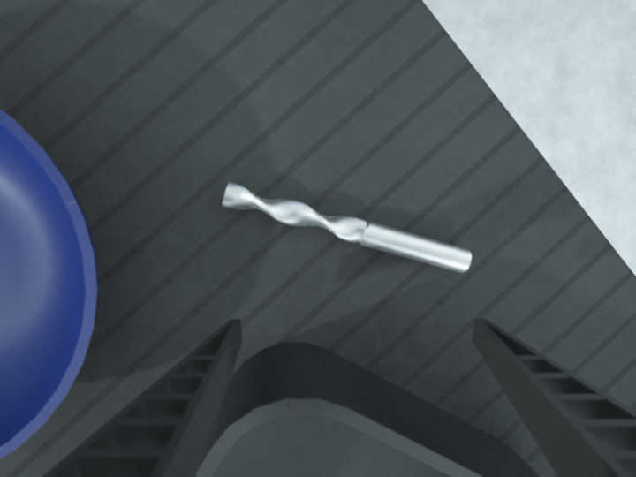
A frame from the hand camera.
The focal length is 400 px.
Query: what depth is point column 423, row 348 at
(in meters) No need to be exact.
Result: 0.15 m
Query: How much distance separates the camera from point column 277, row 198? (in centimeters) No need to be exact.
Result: 14 cm
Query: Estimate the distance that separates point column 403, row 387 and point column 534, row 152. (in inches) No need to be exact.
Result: 4 in
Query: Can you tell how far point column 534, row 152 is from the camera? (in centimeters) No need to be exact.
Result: 15 cm
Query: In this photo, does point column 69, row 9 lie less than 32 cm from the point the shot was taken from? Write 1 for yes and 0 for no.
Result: 1
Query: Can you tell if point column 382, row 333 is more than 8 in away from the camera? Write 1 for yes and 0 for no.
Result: 0
